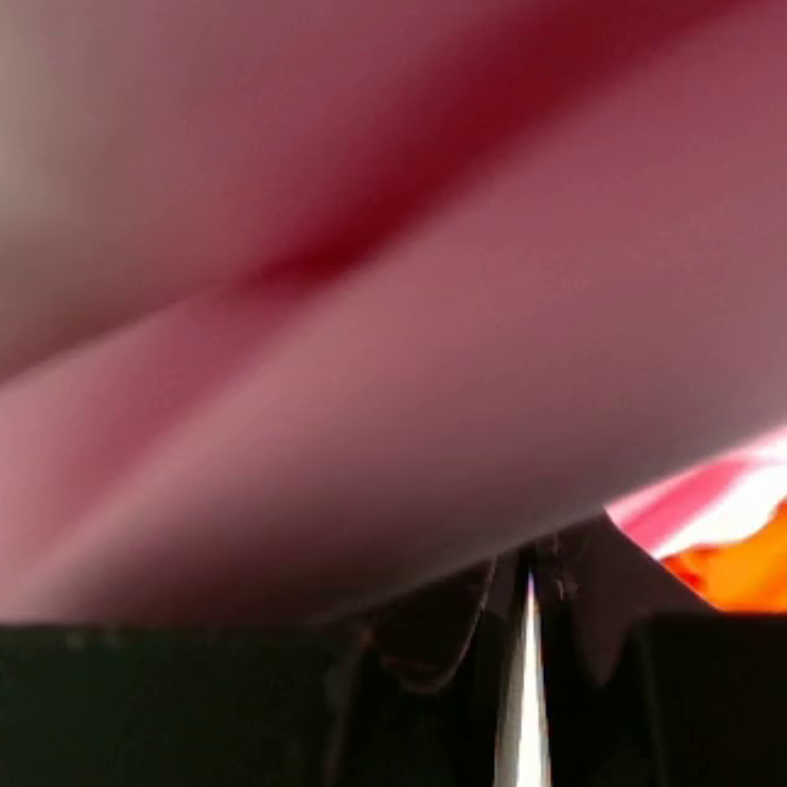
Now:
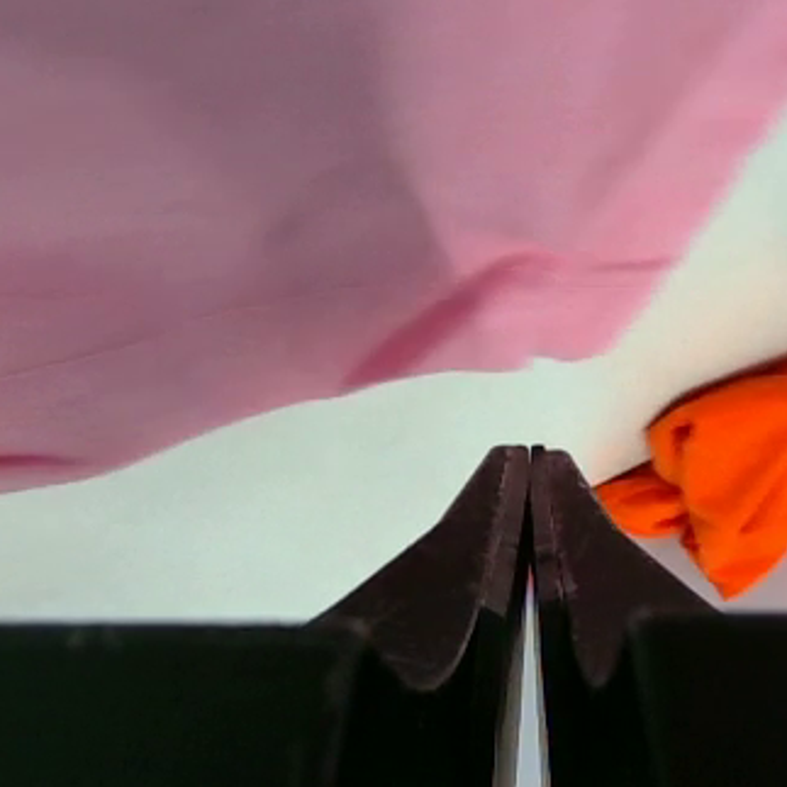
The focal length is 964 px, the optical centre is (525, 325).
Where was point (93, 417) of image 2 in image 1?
hidden
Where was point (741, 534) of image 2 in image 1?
hidden
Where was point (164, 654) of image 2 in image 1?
on the gripper
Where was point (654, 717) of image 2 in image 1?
on the gripper
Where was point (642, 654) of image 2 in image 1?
on the gripper
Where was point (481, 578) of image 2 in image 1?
on the gripper
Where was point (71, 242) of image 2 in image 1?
out of view
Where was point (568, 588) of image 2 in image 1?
on the gripper
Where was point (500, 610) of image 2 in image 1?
on the gripper
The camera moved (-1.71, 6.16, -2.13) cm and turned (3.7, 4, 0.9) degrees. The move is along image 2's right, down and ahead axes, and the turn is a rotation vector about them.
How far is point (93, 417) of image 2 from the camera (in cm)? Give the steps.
Match in image 1: hidden, so can't triangulate
Depth ~ 17.2 cm
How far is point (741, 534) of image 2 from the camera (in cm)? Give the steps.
Match in image 1: hidden, so can't triangulate
Depth ~ 44.2 cm
